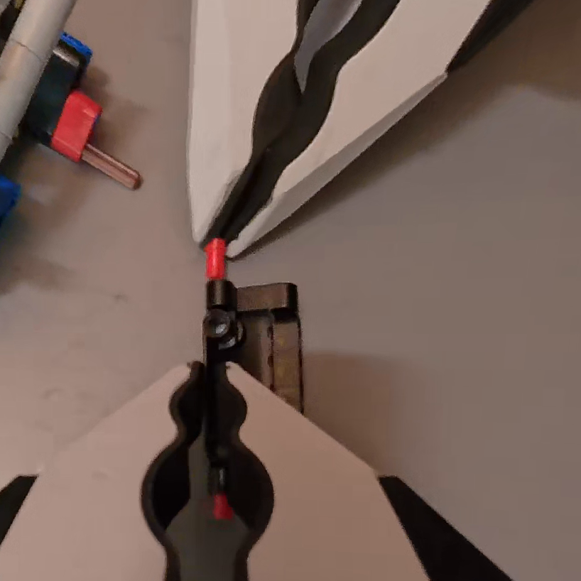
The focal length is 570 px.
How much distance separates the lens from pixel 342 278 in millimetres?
175

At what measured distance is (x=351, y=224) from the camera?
181 mm

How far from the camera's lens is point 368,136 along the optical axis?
0.502 feet

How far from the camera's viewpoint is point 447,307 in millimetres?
182

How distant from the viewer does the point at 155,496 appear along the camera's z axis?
3.48 inches
